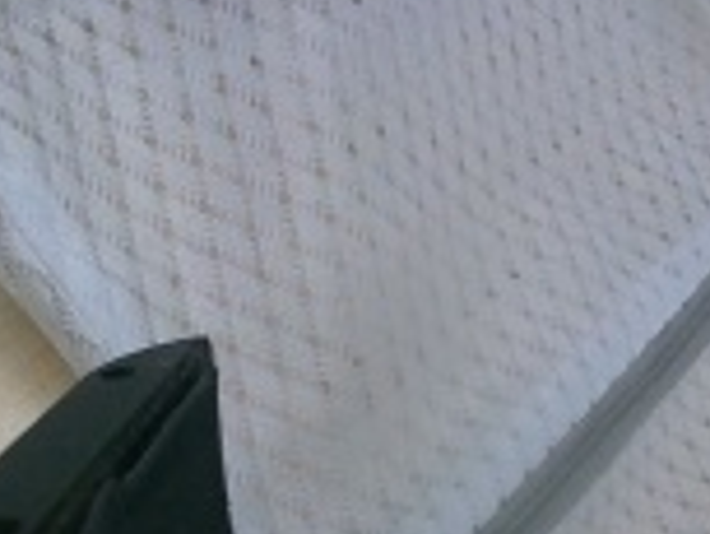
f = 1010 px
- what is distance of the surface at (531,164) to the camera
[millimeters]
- That's 195 millimeters.
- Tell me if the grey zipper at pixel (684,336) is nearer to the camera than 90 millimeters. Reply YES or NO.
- NO.
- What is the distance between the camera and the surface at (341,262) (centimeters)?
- It's about 16.8 centimeters away.
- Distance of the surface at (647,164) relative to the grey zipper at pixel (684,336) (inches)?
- I get 1.5 inches.
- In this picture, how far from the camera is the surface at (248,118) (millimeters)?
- About 168 millimeters.
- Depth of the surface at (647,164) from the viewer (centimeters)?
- Approximately 20.9 centimeters.
